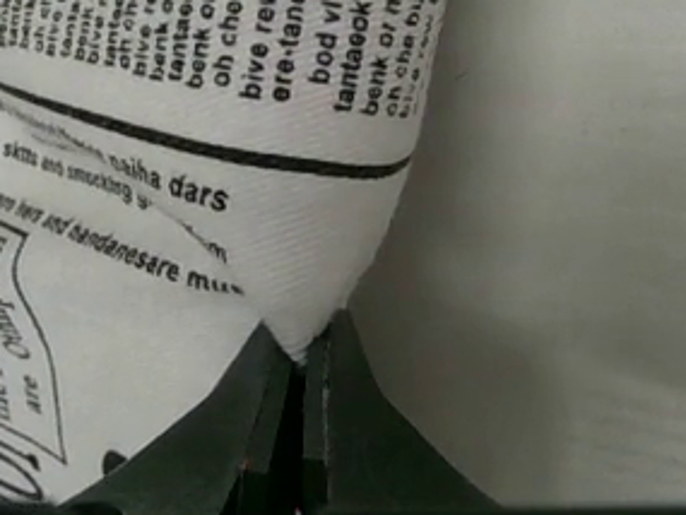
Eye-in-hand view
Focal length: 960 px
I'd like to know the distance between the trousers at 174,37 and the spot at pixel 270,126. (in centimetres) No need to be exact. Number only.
2
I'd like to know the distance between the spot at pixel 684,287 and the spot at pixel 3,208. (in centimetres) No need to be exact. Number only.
12
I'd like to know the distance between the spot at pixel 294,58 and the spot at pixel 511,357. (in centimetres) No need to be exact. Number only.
8
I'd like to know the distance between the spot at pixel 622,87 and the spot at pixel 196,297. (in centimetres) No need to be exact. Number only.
8
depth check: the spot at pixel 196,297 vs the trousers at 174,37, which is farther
spot at pixel 196,297
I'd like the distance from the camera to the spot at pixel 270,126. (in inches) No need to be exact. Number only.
5
